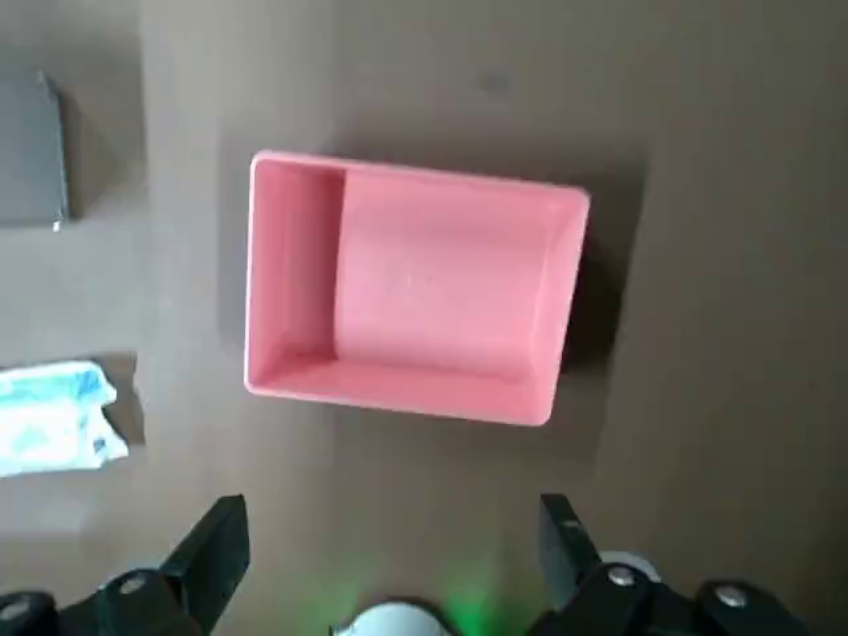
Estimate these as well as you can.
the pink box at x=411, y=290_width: 32.2 centimetres
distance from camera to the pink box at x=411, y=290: 60.4 centimetres
